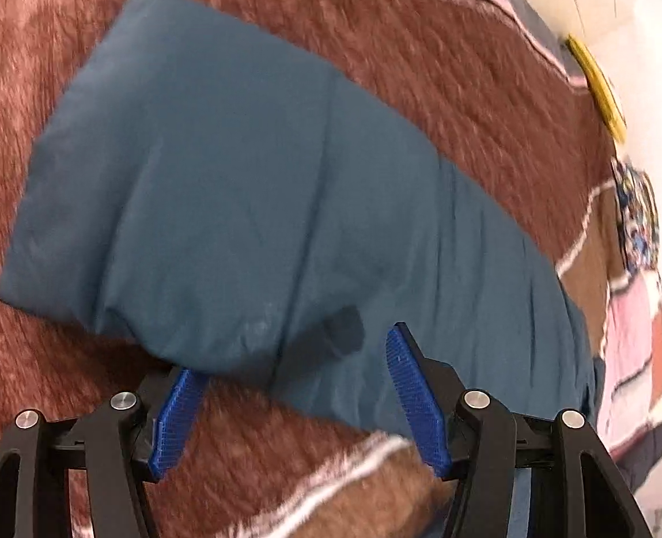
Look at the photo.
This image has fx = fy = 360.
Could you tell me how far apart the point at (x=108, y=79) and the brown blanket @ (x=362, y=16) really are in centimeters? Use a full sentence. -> The point at (x=108, y=79) and the brown blanket @ (x=362, y=16) sit about 17.9 cm from each other.
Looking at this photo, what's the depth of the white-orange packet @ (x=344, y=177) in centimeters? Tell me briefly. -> I can't see the white-orange packet here.
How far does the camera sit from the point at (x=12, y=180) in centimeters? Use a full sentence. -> Judging by eye, the point at (x=12, y=180) is 7.3 cm from the camera.
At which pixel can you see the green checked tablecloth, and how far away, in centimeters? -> I can't find the green checked tablecloth in this picture.
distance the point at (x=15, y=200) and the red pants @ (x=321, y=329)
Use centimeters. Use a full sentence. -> I can't tell, because I don't see any red pants.
